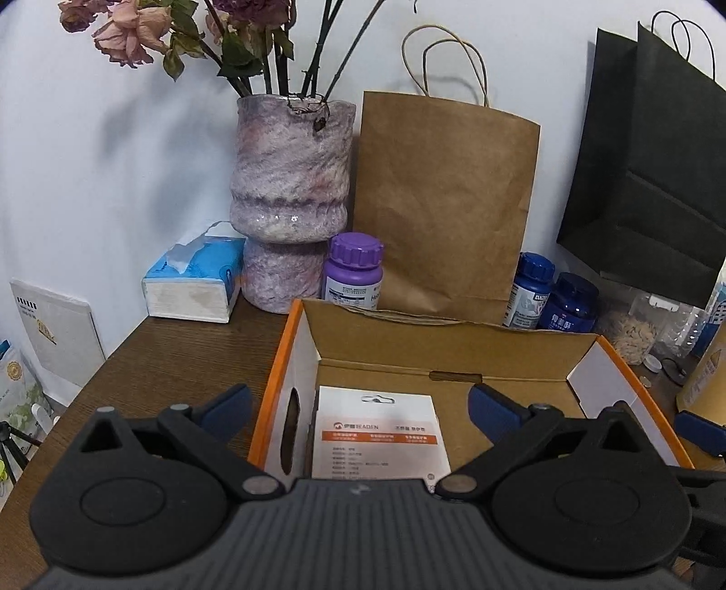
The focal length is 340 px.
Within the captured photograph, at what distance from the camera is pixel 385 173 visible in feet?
1.155

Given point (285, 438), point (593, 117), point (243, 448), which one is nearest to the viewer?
point (285, 438)

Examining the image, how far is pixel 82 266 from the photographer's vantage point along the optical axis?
521 millimetres

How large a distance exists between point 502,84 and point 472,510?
442 mm

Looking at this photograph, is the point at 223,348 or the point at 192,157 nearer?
the point at 223,348

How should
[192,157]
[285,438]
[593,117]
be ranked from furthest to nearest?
[192,157], [593,117], [285,438]

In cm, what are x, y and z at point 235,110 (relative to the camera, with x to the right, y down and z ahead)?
(-16.7, -25.5, 37.7)

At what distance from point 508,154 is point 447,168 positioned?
7.0cm

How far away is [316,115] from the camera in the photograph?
10.74 inches

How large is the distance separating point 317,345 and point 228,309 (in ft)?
0.381

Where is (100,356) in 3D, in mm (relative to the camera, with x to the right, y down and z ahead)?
(-636, 131, 641)

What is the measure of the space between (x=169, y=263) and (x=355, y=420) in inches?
9.80

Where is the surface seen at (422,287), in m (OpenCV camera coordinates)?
(0.071, -0.017, 0.391)

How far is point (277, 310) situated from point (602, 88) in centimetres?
49.3

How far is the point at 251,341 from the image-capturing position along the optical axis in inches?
13.34

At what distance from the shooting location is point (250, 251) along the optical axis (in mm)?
363

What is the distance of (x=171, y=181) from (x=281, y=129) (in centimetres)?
26.7

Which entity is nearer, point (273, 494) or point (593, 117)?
point (273, 494)

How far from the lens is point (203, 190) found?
436 millimetres

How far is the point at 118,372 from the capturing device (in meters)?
0.261

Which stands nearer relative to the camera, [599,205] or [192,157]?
[599,205]

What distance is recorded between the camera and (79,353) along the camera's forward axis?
2.128ft

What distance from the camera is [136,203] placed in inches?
17.72
